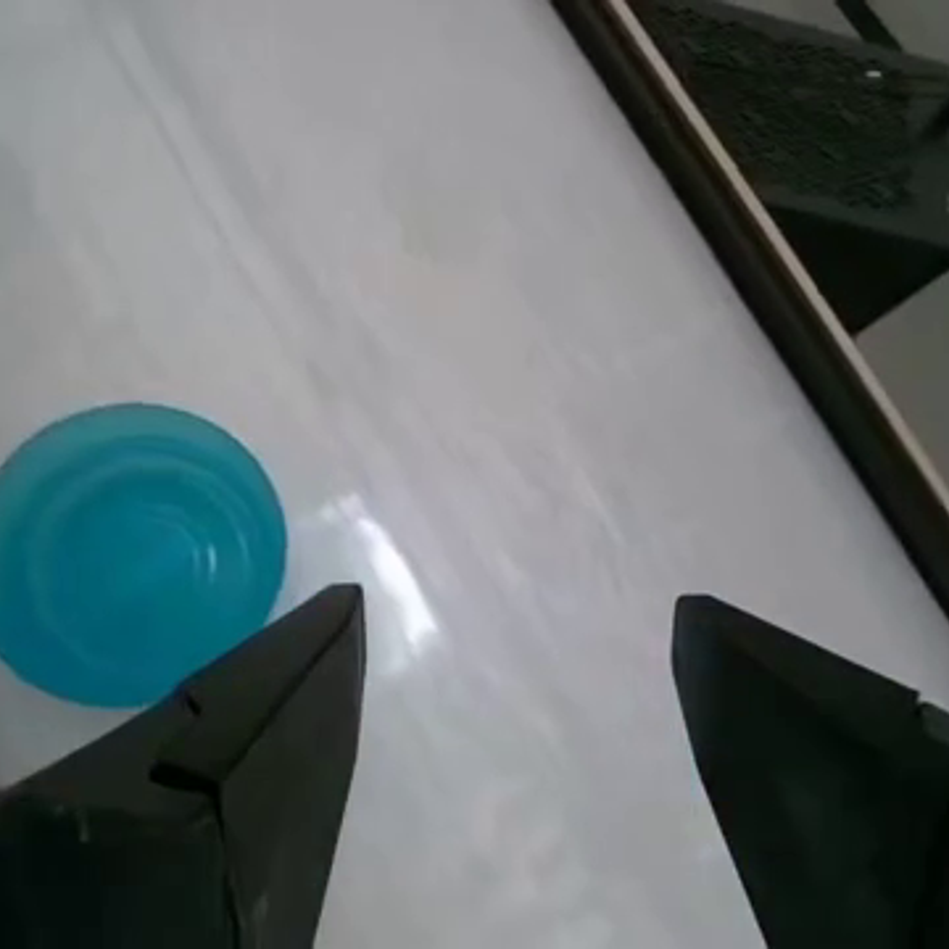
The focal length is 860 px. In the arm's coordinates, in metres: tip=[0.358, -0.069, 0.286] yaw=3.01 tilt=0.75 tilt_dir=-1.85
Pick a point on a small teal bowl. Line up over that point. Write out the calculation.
Small teal bowl: at (127, 552)
Where the gripper would land: (382, 758)
Gap right in the image ~ -0.111 m
Gap up in the image ~ 0.080 m
Image right, in the arm's axes = (cos(yaw), sin(yaw)) = (cos(3.01), sin(3.01)) = (-0.991, 0.131)
Image up, in the arm's axes = (-sin(yaw), cos(yaw)) = (-0.131, -0.991)
Move = gap right * image right + gap up * image up = -0.111 * (-0.991, 0.131) + 0.080 * (-0.131, -0.991) = (0.100, -0.094) m
Goal = tip + move = (0.358, -0.069) + (0.100, -0.094) = (0.458, -0.163) m
Distance to move = sqrt(0.100**2 + (-0.094)**2) = 0.137 m
Lined up before moving (within 0.02 m)? 0.137 >= 0.02, so no
